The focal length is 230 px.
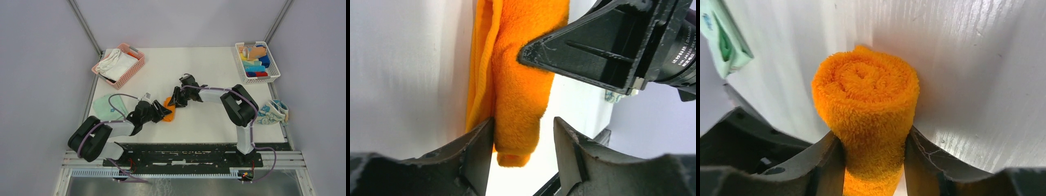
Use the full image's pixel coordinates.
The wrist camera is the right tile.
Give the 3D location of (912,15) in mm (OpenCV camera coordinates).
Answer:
(19, -40, 114)

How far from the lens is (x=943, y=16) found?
10.3 cm

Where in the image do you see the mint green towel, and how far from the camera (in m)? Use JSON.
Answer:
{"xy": [714, 28], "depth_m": 0.328}

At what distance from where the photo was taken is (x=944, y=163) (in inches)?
3.19

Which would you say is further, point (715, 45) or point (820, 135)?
point (715, 45)

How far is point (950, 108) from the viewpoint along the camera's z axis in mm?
124

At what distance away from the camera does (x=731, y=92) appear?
22.81 inches

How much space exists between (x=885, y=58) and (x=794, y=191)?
94 millimetres

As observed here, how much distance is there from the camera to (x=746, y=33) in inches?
11.51

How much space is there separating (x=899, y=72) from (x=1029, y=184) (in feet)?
0.312

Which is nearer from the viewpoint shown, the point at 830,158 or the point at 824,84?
the point at 830,158

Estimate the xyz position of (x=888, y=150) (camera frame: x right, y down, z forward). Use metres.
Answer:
(0.008, 0.028, 0.123)

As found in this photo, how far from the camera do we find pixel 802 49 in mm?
209

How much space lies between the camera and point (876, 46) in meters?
0.141

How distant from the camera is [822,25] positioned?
17.0 centimetres

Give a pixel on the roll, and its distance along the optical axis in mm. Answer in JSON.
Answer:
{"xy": [865, 88], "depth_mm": 116}

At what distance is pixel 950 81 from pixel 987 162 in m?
0.049

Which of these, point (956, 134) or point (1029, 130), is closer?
point (1029, 130)

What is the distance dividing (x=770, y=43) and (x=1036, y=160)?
256 millimetres
